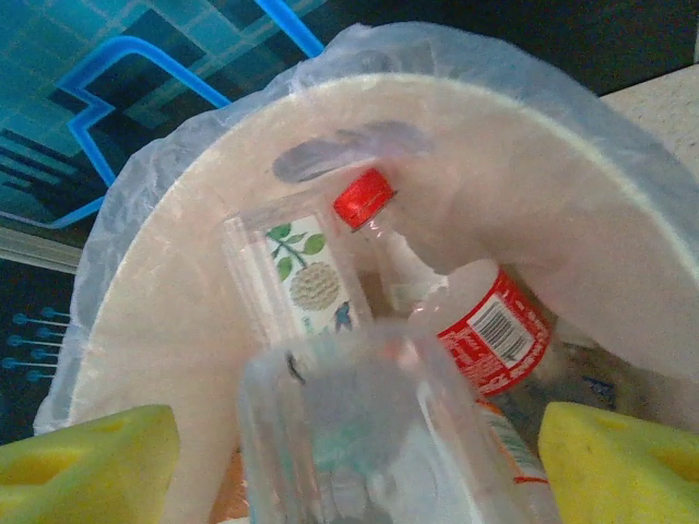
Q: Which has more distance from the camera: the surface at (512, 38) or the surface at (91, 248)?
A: the surface at (512, 38)
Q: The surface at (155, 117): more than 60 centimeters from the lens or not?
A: no
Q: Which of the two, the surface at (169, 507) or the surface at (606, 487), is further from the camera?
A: the surface at (169, 507)
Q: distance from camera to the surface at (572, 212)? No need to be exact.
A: 13 centimeters
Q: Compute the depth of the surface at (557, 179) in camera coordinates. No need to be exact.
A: 13 centimeters
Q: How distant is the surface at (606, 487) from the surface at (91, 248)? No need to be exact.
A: 22 centimeters
